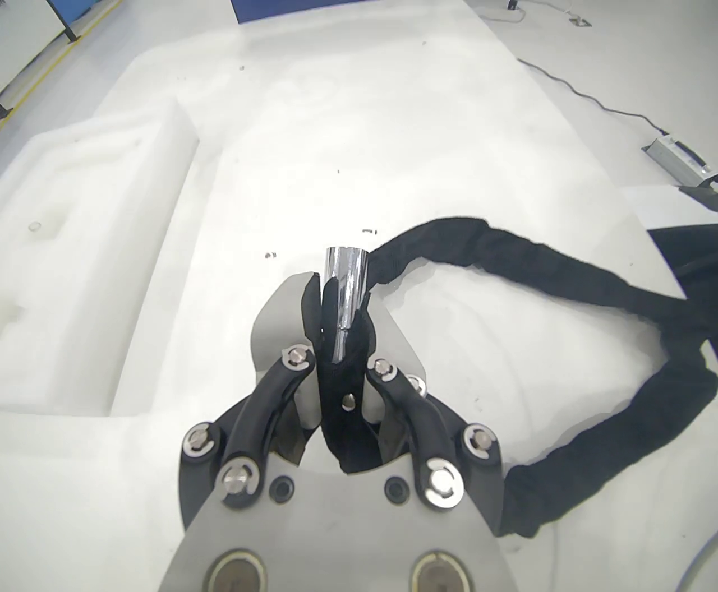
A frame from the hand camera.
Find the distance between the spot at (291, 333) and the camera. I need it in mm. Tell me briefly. Around 94 millimeters.
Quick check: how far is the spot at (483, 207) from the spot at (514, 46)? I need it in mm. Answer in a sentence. They're about 2089 millimeters apart.
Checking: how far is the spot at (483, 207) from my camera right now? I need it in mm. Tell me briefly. About 211 millimeters.
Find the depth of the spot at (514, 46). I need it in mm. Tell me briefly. Approximately 1444 millimeters.
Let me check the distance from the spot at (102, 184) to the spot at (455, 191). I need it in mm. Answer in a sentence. The distance is about 323 millimeters.
